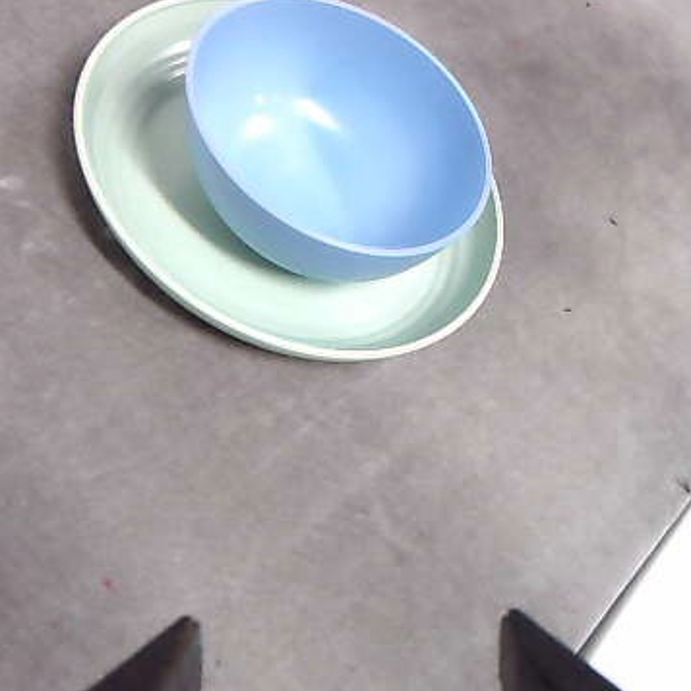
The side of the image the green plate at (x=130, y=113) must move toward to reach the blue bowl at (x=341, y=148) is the right.
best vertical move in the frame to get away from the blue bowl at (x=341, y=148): down
